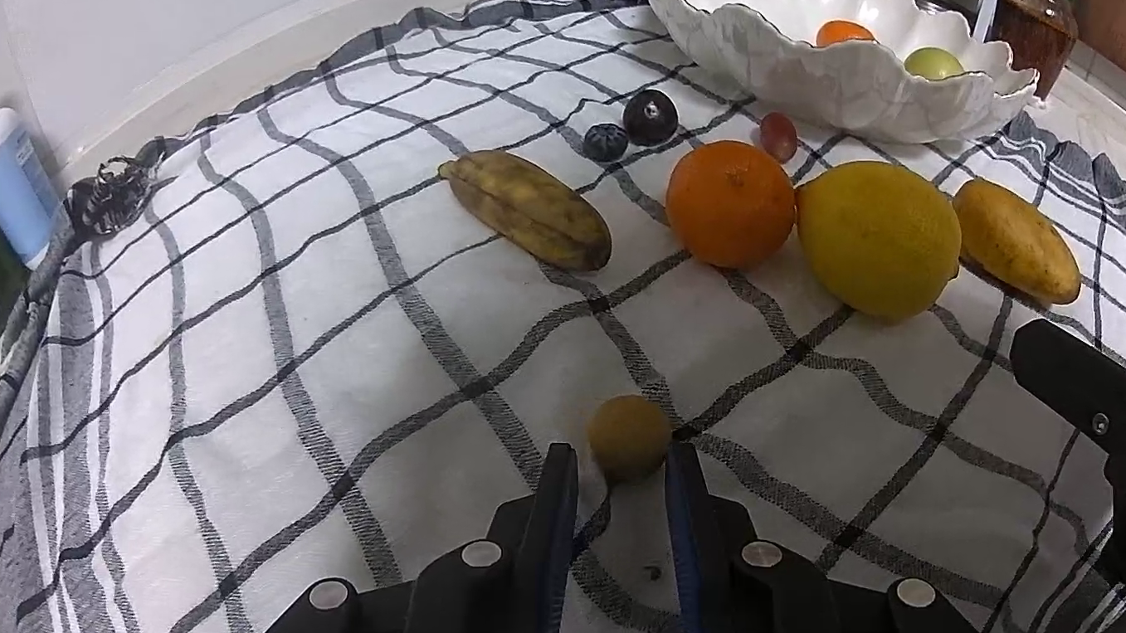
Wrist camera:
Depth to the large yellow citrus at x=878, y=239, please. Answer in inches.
5.9 in
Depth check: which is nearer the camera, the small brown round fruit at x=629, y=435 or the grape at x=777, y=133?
the small brown round fruit
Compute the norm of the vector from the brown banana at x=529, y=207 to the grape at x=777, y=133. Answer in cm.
14.0 cm
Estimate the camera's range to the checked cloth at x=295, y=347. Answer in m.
0.162 m
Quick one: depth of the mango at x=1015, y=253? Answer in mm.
175 mm
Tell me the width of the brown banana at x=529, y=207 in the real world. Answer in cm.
2.9 cm
